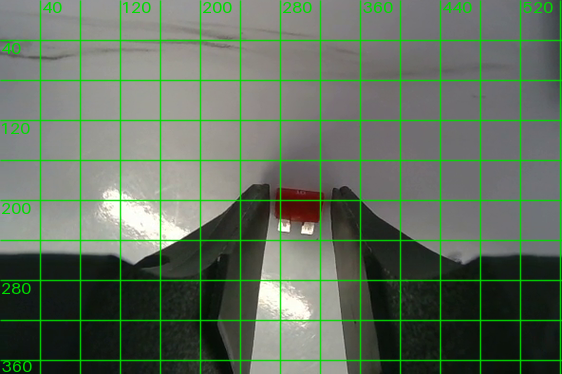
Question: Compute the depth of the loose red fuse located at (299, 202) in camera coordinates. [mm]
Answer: 148

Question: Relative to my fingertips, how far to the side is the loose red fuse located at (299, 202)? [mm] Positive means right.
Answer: +3

